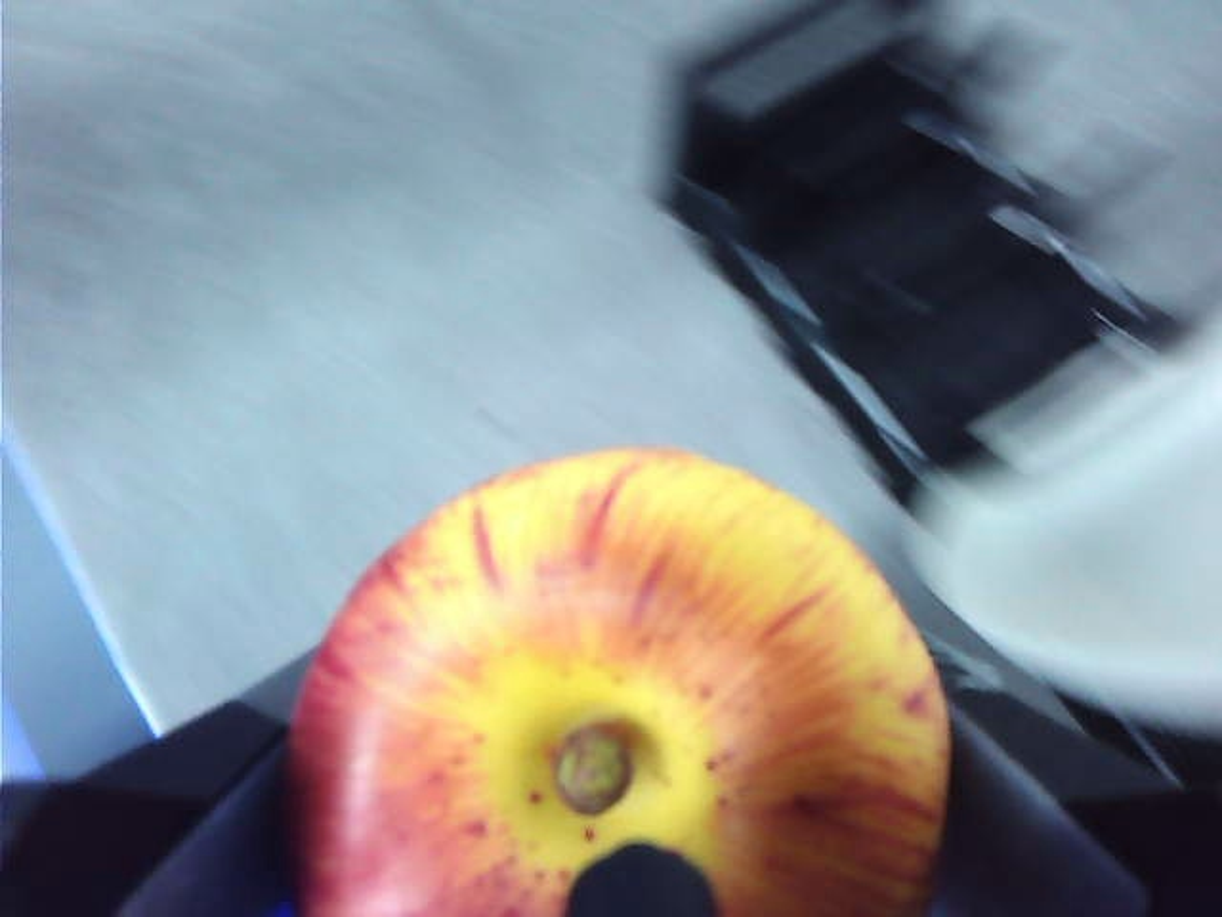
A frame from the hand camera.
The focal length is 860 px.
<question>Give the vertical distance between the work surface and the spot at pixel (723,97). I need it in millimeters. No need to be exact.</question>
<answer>61</answer>
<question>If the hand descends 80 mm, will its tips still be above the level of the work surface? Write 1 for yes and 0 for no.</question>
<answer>1.</answer>
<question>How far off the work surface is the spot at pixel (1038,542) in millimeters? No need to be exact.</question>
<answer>64</answer>
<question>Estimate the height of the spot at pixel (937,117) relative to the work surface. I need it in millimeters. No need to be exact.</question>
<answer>30</answer>
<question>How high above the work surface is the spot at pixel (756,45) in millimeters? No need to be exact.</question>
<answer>72</answer>
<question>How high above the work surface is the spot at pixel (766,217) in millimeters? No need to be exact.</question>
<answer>34</answer>
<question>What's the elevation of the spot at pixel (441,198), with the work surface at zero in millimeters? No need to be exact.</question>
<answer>0</answer>
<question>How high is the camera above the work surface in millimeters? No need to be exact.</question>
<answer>309</answer>
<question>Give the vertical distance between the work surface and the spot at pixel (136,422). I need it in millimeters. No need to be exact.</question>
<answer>0</answer>
